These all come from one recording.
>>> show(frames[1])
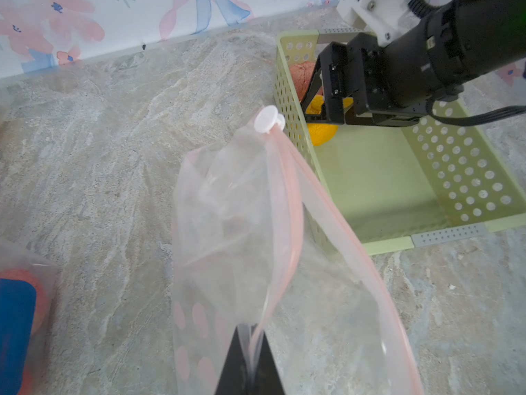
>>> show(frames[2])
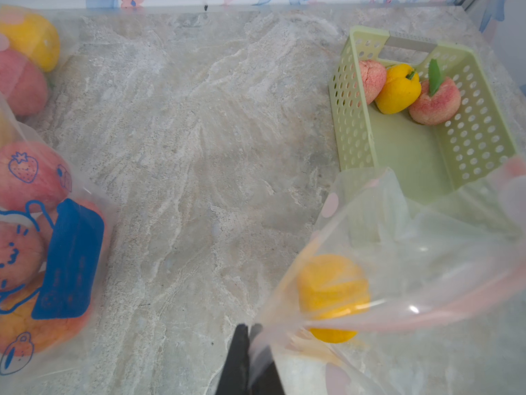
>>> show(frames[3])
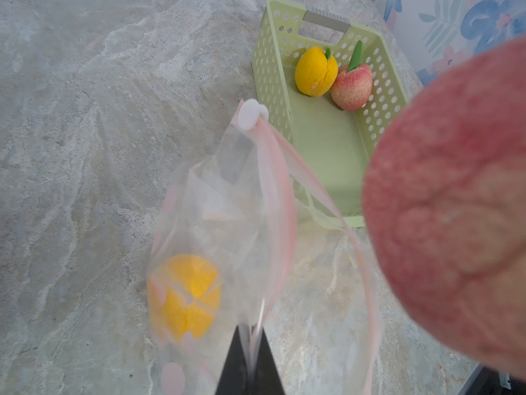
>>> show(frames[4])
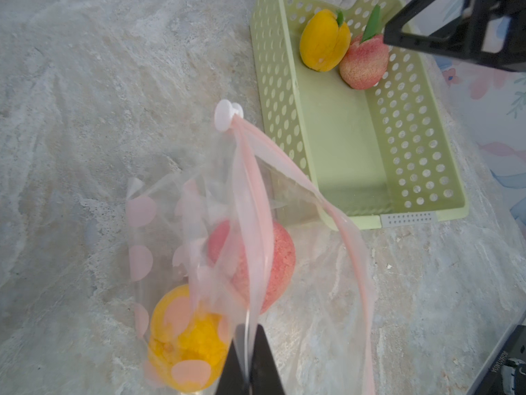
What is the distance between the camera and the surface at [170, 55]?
0.256 m
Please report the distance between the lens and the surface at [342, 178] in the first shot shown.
0.337 m
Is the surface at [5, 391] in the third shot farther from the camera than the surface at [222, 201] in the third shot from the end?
no
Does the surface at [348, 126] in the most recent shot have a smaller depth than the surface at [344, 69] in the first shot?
no
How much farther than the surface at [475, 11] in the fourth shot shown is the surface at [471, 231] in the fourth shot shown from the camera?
0.264 m
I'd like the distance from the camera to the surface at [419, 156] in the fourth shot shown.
0.321 m
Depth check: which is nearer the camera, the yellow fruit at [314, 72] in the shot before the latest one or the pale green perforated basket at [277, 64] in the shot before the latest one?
the pale green perforated basket
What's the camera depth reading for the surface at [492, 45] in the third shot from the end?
0.592 m
